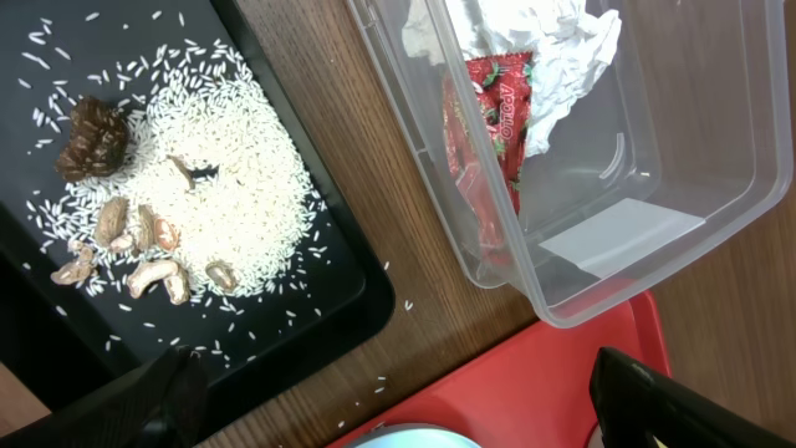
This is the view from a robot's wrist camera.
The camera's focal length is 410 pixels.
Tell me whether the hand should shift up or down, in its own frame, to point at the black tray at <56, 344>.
The gripper should go down.
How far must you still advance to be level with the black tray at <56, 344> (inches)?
Approximately 4.2 inches.
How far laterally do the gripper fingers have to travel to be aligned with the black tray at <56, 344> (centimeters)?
Best guess: 19.8 centimeters to the left.
